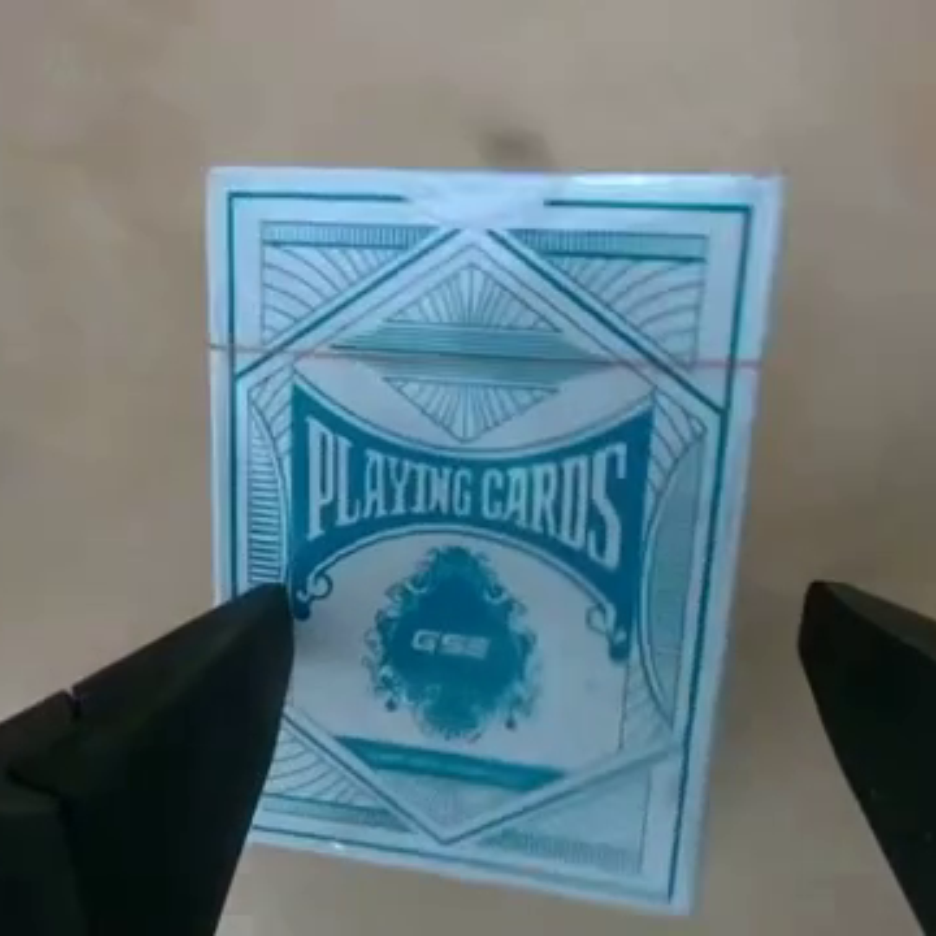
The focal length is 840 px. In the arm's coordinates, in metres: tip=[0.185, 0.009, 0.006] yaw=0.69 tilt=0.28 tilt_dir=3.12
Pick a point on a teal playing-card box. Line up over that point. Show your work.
Teal playing-card box: at (487, 495)
Going straight down, the gripper lands at: (545, 614)
Error right in the image ≈ -0.007 m
Error up in the image ≈ 0.017 m
Image right, in the arm's axes = (cos(yaw), sin(yaw)) = (cos(0.69), sin(0.69)) = (0.771, 0.637)
Image up, in the arm's axes = (-sin(yaw), cos(yaw)) = (-0.637, 0.771)
Move = error right × image right + error up × image up = -0.007 × (0.771, 0.637) + 0.017 × (-0.637, 0.771) = (-0.016, 0.009) m
New position = tip + move = (0.185, 0.009) + (-0.016, 0.009) = (0.169, 0.018) m
Distance to move = √((-0.016)² + 0.009²) = 0.018 m
Lined up before the move (within 0.02 m)? 0.018 < 0.02, so yes
